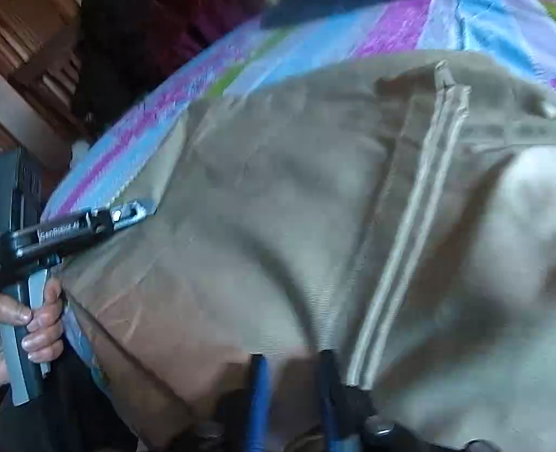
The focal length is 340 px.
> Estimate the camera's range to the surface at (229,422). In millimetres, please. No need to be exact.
Its depth is about 81 millimetres.
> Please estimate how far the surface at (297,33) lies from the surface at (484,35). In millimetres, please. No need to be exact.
approx 367 millimetres
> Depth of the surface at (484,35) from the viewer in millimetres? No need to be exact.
That's 292 millimetres.
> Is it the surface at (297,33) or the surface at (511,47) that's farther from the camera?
I think the surface at (297,33).
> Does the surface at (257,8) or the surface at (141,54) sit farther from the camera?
Probably the surface at (257,8).
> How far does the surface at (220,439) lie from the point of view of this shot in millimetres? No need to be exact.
It's about 74 millimetres away.
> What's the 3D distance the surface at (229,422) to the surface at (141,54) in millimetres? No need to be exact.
About 1319 millimetres, straight-line.
